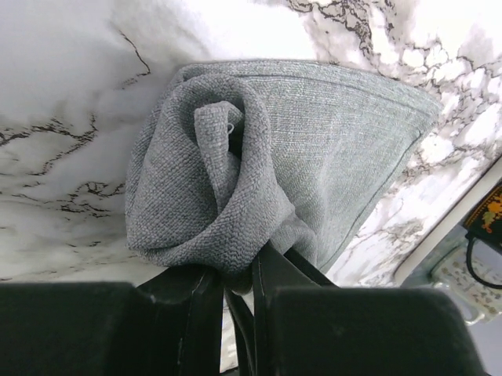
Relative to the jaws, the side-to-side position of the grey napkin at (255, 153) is 0.007m right.
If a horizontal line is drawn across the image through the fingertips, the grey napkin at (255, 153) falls above it.
